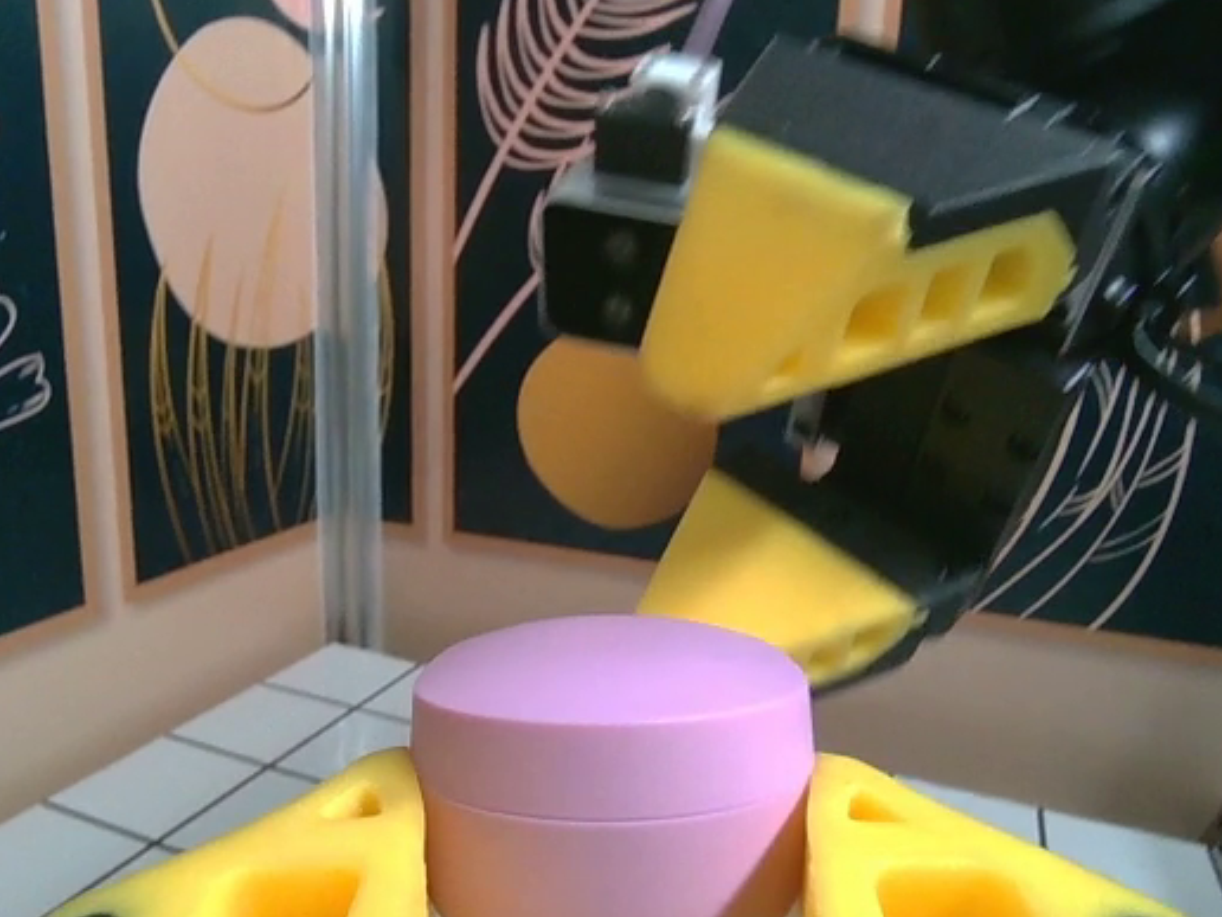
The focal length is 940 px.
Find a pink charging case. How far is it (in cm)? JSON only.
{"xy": [612, 766], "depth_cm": 7.2}
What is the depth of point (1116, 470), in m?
0.65
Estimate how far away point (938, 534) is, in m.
0.21
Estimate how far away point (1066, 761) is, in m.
0.69
